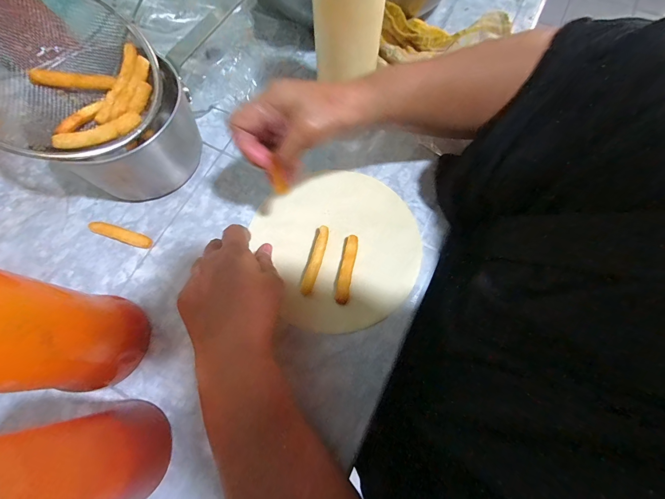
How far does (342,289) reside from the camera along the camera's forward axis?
12.59 inches

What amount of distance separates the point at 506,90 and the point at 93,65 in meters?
0.42

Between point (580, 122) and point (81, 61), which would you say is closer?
point (580, 122)

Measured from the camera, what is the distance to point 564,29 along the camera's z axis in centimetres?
27.4

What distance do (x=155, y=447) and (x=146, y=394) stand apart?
52 mm

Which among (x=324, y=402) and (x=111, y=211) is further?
(x=111, y=211)

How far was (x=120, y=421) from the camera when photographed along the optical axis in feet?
0.83

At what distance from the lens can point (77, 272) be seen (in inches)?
13.33

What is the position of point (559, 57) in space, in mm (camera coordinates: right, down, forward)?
(192, -163, 266)

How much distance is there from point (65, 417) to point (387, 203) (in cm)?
38.0

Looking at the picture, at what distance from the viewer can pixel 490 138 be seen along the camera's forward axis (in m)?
0.33

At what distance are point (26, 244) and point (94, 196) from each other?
8.6 centimetres

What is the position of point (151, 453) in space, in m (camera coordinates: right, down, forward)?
(-0.150, 0.170, 0.261)

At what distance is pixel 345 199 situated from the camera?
0.36m

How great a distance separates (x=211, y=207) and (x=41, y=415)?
24.9cm

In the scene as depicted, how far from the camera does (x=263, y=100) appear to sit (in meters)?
0.23

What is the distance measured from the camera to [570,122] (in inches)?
10.61

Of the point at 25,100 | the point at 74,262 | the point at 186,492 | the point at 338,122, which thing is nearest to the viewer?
the point at 338,122

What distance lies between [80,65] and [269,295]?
0.32 m

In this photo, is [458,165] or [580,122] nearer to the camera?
[580,122]

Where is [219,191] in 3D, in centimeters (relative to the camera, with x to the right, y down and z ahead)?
(-13.4, -6.9, 37.3)

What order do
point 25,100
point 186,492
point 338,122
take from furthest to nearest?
point 25,100 → point 186,492 → point 338,122

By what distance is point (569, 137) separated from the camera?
27.5 centimetres
